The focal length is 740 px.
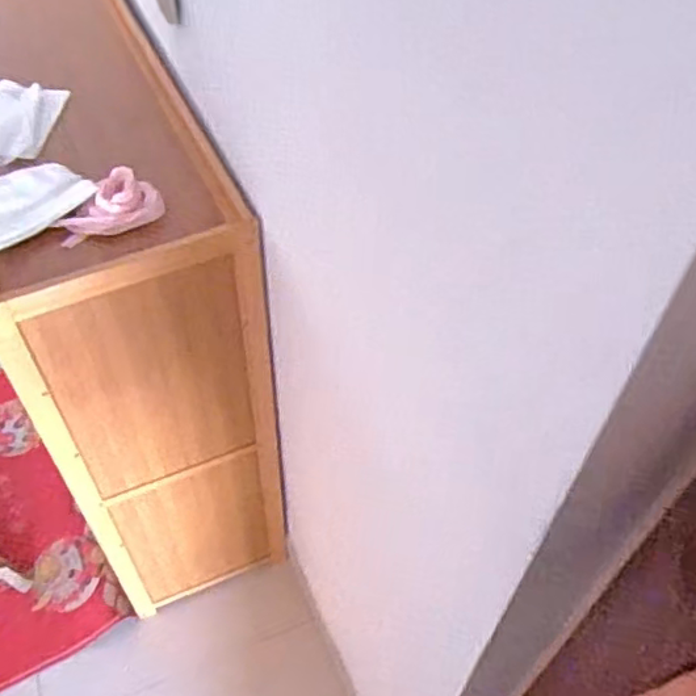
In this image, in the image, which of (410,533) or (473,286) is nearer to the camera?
(473,286)

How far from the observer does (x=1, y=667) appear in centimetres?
136.1

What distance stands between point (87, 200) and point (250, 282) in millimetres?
217

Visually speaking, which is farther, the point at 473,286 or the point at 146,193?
the point at 473,286

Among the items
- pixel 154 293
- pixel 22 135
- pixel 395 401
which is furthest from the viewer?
pixel 395 401

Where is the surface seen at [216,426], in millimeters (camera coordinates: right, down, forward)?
(-196, 116, 1081)

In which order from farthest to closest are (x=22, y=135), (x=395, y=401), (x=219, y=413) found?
(x=395, y=401), (x=219, y=413), (x=22, y=135)

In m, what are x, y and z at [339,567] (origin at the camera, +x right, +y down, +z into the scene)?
(-0.018, 0.391, 1.322)

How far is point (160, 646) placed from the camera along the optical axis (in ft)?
4.642

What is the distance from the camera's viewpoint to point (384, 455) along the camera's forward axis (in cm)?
122.8

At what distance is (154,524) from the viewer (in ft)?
4.007

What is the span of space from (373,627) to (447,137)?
0.811m

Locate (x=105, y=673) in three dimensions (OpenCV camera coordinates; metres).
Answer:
(-0.464, 0.623, 1.380)

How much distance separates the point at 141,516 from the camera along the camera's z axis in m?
1.179

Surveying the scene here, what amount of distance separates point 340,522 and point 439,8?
0.822m

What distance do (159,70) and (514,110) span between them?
0.495 meters

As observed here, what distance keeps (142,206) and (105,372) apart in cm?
20.8

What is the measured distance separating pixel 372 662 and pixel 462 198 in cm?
79.0

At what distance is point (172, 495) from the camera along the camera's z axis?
3.801 ft

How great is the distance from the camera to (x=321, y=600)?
1.362 metres

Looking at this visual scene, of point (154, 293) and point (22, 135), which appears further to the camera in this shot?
point (22, 135)

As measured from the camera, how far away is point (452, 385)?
117.0cm

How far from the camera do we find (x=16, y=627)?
139.3 cm
